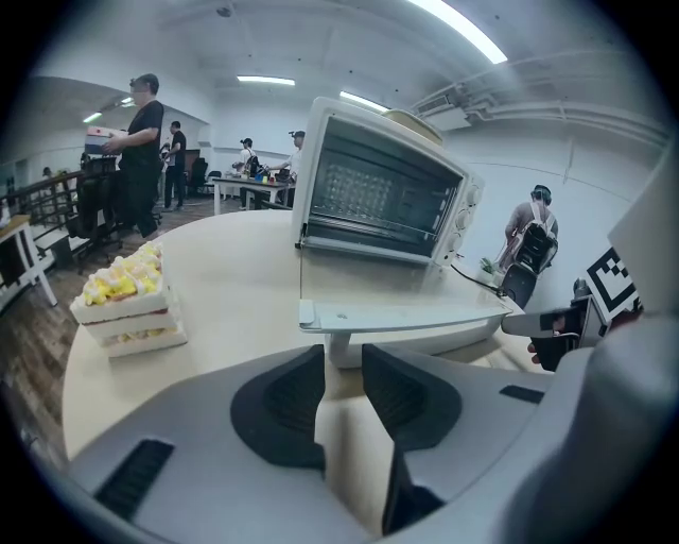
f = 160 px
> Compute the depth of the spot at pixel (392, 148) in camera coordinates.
26.5cm.
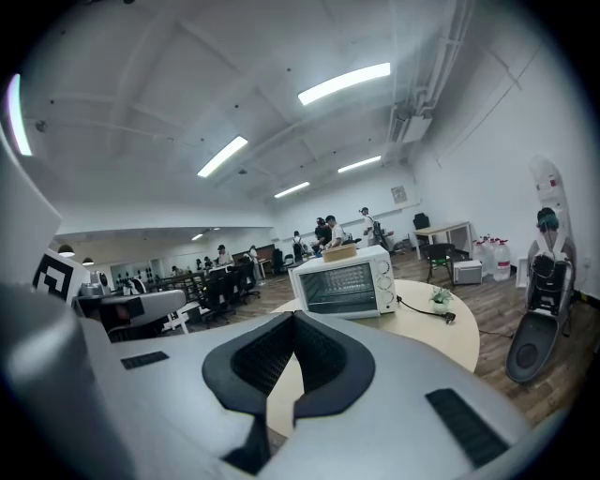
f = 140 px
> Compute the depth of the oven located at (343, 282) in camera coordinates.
79.3cm.
